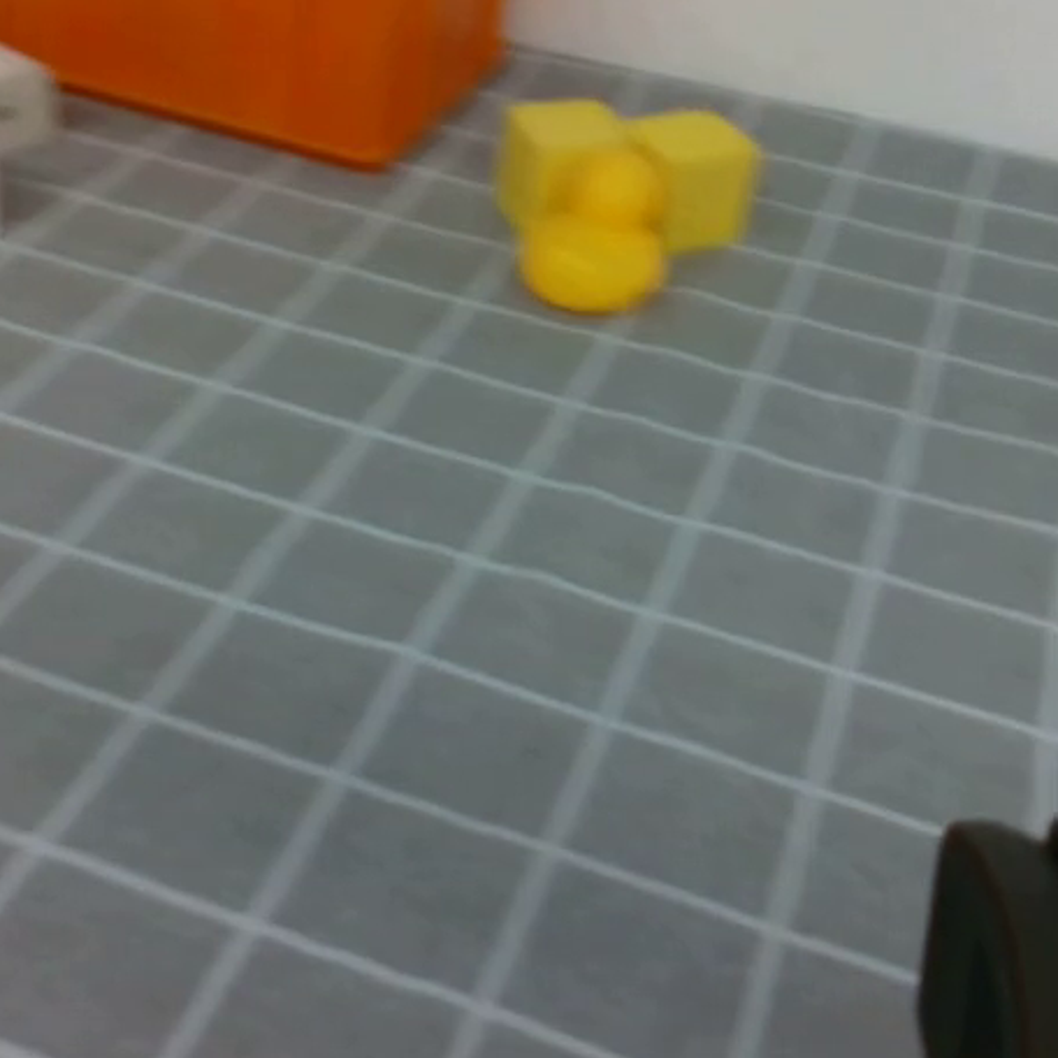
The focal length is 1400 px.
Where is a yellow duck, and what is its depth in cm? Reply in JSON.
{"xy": [595, 258], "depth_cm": 46.8}
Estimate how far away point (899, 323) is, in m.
0.489
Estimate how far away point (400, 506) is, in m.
0.392
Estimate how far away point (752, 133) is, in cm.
59.3
